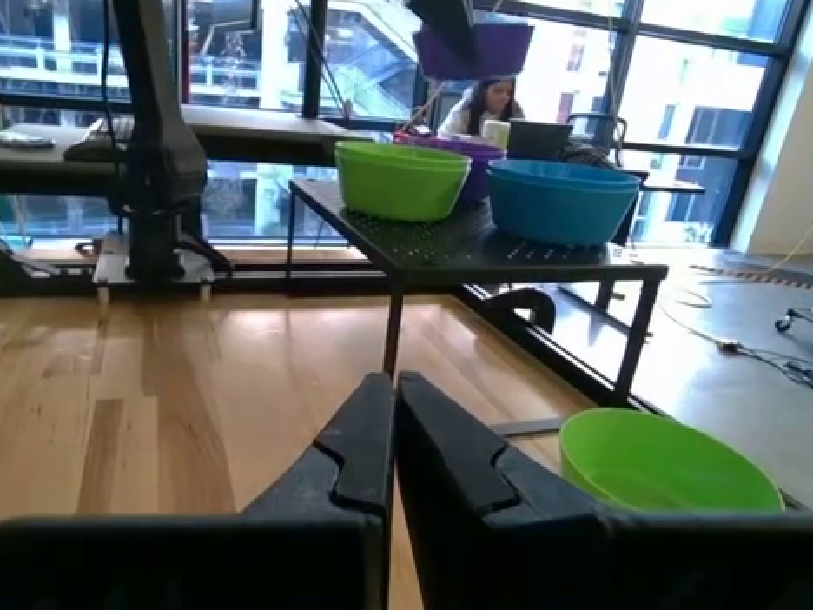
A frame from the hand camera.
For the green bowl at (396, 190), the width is 4.8 cm.
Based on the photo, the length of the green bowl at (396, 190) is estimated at 10.1 cm.
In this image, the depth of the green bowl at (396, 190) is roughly 45.8 cm.
